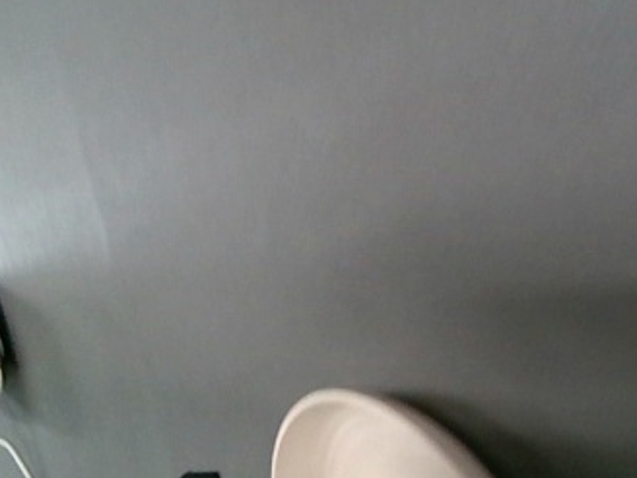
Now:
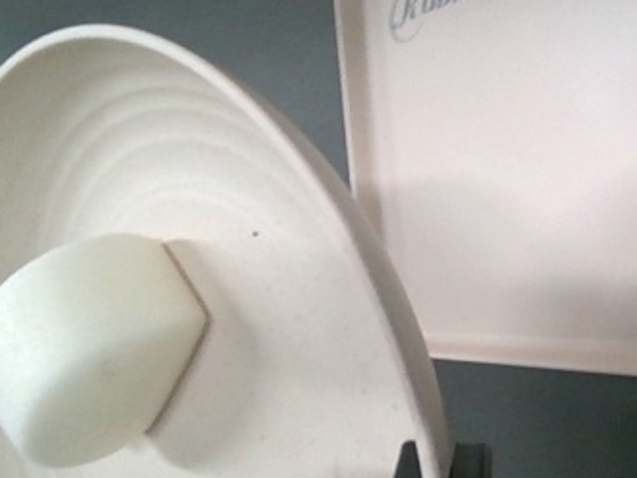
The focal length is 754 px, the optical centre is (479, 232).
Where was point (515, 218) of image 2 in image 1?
out of view
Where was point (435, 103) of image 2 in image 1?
out of view
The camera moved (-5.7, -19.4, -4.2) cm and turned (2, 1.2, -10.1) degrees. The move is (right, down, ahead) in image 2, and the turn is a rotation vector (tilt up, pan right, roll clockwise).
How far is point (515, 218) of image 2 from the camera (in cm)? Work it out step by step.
Match in image 1: out of view, so can't triangulate
Depth by eye ≈ 33.6 cm
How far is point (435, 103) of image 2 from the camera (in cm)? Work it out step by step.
Match in image 1: out of view, so can't triangulate
Depth by eye ≈ 36.8 cm
